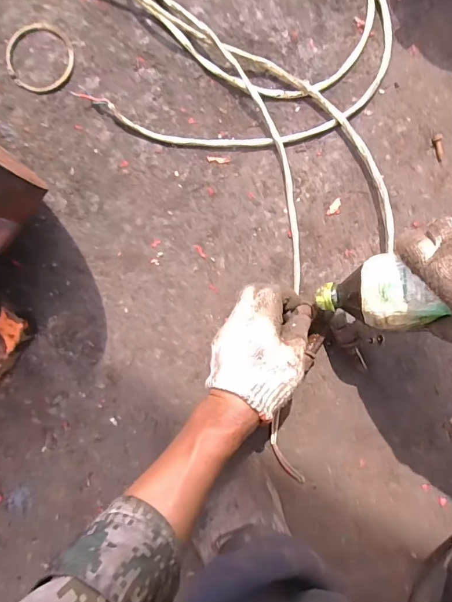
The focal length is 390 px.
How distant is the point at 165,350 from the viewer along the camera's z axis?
48.1cm

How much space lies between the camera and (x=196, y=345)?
0.479 meters

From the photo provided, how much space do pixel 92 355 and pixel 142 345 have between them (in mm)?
64

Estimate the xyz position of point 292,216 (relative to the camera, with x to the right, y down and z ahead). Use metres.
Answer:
(0.082, -0.103, 0.473)

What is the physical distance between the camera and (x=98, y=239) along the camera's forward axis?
1.577 feet

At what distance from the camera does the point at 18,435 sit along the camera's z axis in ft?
1.575

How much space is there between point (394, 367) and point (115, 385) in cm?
34.6

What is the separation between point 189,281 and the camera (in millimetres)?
478

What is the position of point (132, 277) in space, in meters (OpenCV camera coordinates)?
(-0.116, -0.029, 0.481)

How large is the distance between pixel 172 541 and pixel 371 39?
0.579 meters

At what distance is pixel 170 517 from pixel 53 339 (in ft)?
0.872

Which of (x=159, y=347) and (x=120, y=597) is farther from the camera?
(x=159, y=347)

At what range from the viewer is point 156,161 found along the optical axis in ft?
1.564

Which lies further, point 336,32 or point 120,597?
point 336,32

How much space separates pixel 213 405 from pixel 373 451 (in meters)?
0.235

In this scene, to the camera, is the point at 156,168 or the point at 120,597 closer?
the point at 120,597

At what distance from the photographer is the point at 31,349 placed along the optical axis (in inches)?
19.03

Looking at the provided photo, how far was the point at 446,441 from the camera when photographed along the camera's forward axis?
1.561 feet

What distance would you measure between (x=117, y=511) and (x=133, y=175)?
0.365 m

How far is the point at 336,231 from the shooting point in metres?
0.478

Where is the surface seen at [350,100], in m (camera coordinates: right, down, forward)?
(0.151, -0.245, 0.470)
